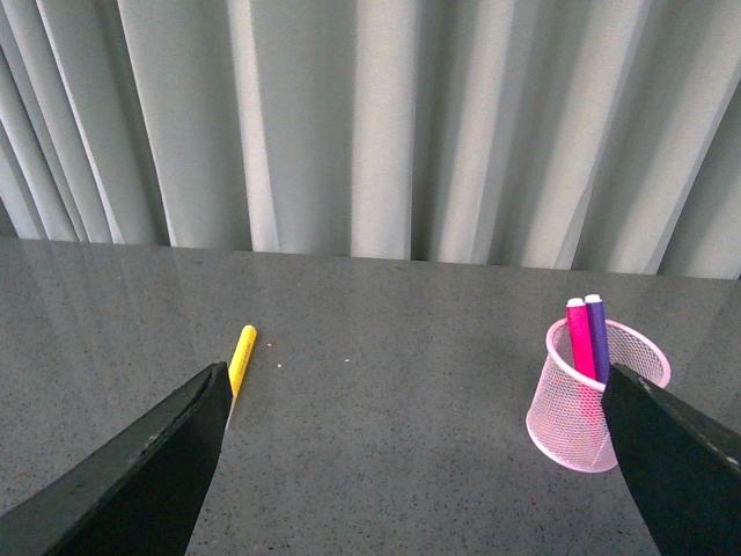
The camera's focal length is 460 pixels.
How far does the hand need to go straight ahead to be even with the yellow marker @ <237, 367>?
Around 26.9 cm forward.
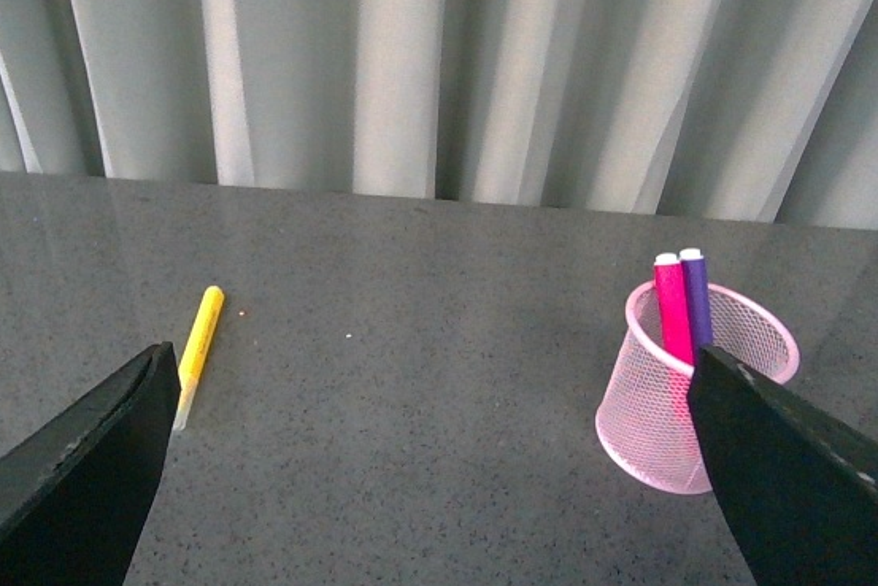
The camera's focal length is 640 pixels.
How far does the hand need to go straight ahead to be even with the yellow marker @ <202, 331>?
Around 28.3 cm forward.
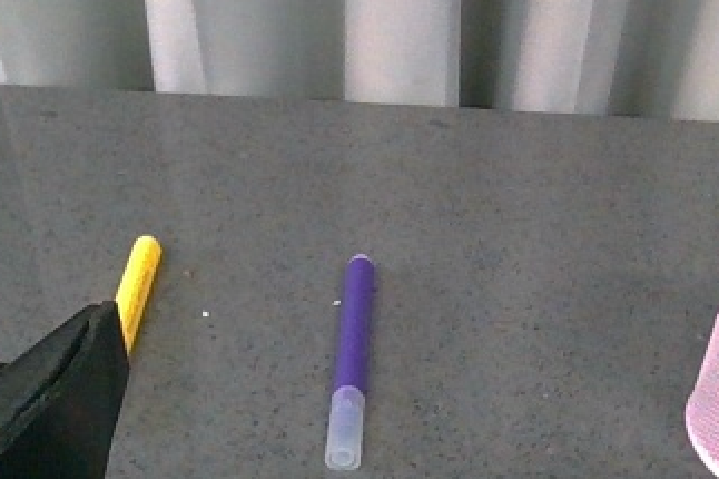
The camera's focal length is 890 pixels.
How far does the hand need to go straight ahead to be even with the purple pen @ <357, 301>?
Around 28.5 cm forward.
